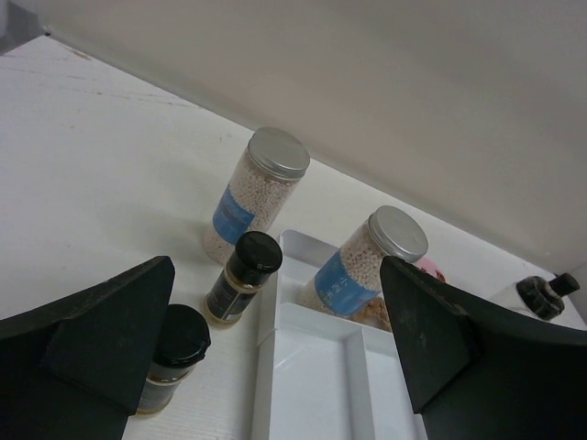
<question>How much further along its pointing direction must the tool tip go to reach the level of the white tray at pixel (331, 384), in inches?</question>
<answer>0.8</answer>
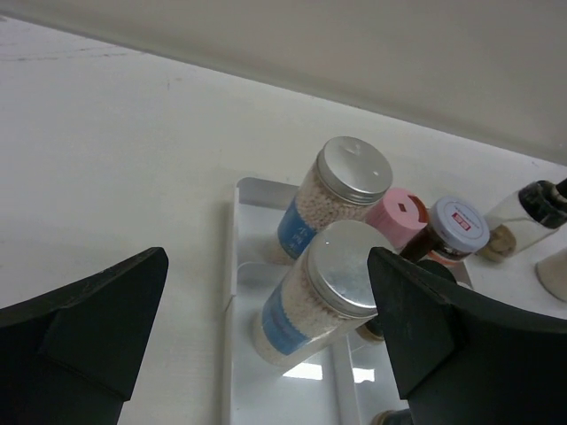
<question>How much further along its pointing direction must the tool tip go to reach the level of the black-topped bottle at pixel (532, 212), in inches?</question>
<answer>7.0</answer>
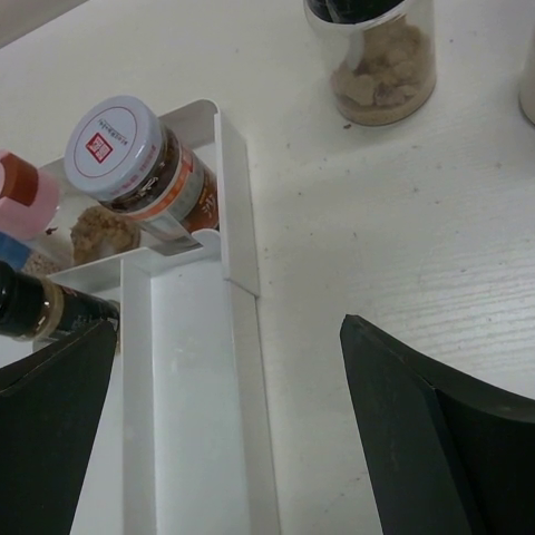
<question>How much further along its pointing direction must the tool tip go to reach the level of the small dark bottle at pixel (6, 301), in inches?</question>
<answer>2.1</answer>
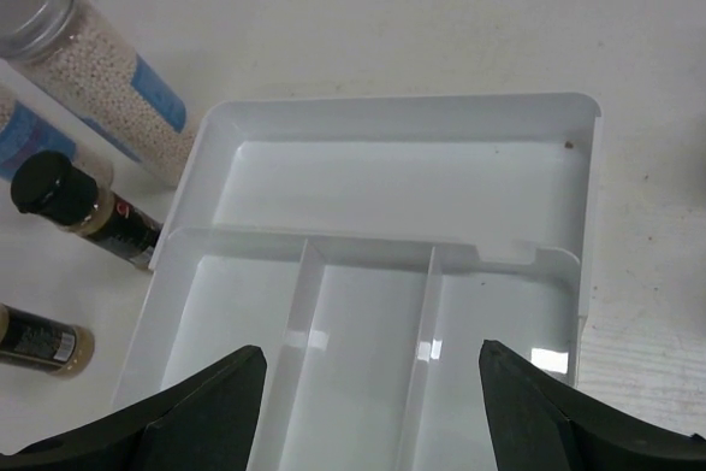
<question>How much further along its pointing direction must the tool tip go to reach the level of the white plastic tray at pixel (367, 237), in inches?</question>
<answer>4.8</answer>
